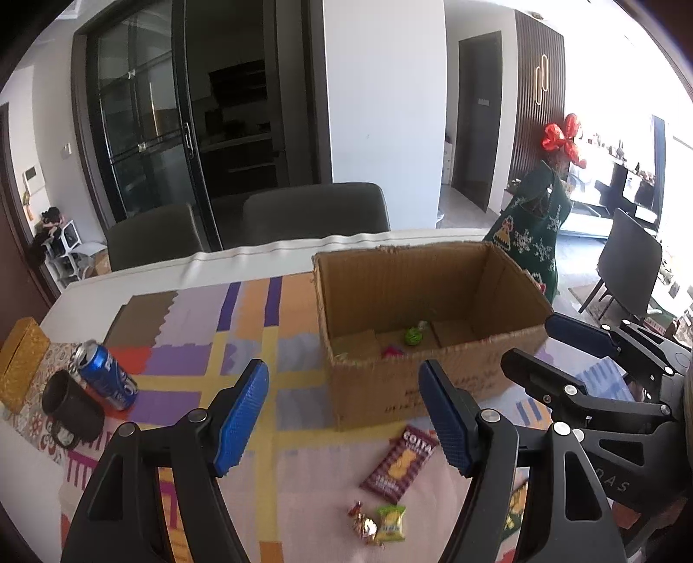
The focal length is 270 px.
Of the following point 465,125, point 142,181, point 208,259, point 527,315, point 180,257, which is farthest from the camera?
point 465,125

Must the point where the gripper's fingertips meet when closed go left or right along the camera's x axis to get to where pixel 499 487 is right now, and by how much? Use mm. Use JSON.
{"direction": "right", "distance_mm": 41}

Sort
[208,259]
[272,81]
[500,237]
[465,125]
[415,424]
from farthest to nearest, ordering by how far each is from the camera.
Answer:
[465,125]
[272,81]
[208,259]
[500,237]
[415,424]

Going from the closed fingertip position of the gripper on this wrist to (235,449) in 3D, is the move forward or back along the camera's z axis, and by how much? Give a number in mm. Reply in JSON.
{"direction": "back", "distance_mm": 53}

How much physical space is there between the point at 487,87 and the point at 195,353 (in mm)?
3726

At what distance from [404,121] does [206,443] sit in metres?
1.395

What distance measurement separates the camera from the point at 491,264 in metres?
0.309

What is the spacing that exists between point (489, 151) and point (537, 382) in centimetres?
336.4

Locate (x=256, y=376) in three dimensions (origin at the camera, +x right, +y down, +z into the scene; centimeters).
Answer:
(-3.8, 3.6, 10.9)

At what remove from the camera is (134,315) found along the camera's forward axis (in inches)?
17.55

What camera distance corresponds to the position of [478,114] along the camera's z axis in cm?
247.0

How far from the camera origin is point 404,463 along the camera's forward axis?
0.782ft

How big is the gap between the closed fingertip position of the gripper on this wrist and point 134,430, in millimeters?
101

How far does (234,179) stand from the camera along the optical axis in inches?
113.10

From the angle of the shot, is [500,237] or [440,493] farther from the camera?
[500,237]

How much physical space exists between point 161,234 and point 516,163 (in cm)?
272.2

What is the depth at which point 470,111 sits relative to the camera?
99.57 inches

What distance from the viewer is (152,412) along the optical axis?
0.284 metres

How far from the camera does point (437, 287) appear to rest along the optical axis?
338mm

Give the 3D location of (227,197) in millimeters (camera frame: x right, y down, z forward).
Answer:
(-1465, -1231, 2985)

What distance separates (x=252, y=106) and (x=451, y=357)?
140.23 inches

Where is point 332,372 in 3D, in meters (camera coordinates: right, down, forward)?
(-0.008, 0.056, 0.187)

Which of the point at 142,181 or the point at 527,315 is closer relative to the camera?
the point at 527,315

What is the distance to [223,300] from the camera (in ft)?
1.547

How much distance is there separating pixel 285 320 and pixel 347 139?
1.061 metres

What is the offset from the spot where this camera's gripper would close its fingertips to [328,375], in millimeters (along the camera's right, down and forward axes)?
(-11, 28, 70)

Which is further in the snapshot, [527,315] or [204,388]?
[204,388]
